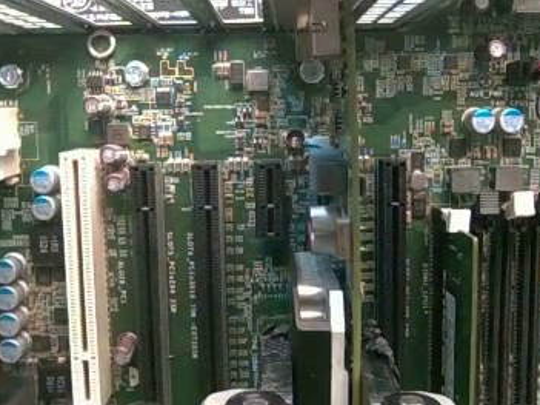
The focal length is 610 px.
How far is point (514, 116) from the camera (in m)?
0.198
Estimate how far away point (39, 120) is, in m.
0.202
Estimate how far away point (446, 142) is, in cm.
20.6
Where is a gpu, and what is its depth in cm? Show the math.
Position in the image: (322, 359)
Endpoints: (292, 386), (347, 384)
Span in the image = sqrt((347 - 292)^2 + (386 - 384)^2) = 55 px
Physical span ≈ 1.2 cm
Distance from the camera = focal length * physical span / span in the image = 610 * 1.2 / 55 = 13.3 cm
